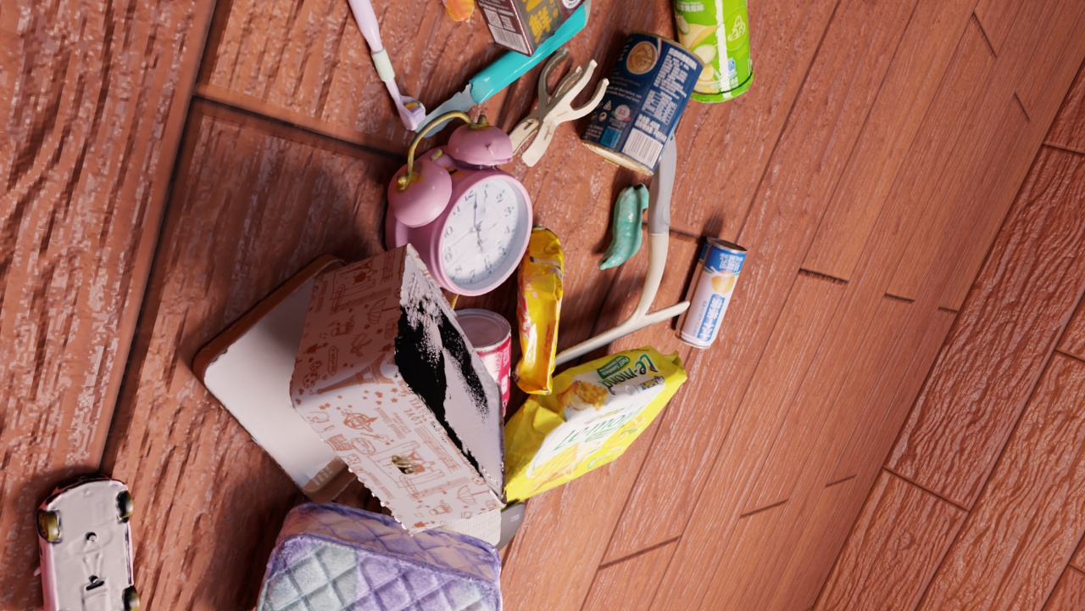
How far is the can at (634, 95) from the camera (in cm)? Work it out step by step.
Edge pixels: (670, 40), (615, 163)
Real span ≈ 12.3 cm
Span in the image = √((670 − 615)² + (163 − 40)²) = 135 px
Focal length ≈ 780 px
Distance from the camera = focal length × real span / span in the image = 780 × 12.3 / 135 = 71.1 cm
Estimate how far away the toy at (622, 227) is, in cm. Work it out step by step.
Edge pixels: (638, 183), (617, 266)
Real span ≈ 9.0 cm
Span in the image = √((638 − 617)² + (266 − 183)²) = 86 px
Distance from the camera = focal length × real span / span in the image = 780 × 9.0 / 86 = 81.6 cm
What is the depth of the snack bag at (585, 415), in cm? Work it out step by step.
Edge pixels: (505, 460), (686, 374)
Real span ≈ 21.4 cm
Span in the image = √((686 − 505)² + (460 − 374)²) = 200 px
Distance from the camera = focal length × real span / span in the image = 780 × 21.4 / 200 = 83.5 cm
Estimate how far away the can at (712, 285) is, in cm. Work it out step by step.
Edge pixels: (728, 241), (693, 346)
Real span ≈ 14.0 cm
Span in the image = √((728 − 693)² + (346 − 241)²) = 111 px
Distance from the camera = focal length × real span / span in the image = 780 × 14.0 / 111 = 98.4 cm
